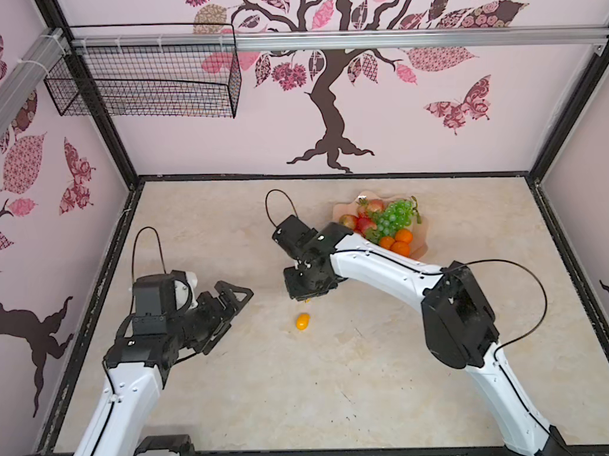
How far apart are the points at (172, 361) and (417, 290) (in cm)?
36.4
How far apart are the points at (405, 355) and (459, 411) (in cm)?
14.5
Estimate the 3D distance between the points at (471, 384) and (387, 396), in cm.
26.2
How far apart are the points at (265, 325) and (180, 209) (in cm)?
42.4
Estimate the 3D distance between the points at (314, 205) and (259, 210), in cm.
15.0
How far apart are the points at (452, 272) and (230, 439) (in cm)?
53.5
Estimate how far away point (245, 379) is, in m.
0.875
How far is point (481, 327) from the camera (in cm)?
60.4
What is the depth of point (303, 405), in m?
0.844
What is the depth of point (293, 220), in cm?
79.0
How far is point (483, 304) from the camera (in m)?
0.609
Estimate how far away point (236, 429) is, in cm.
81.8
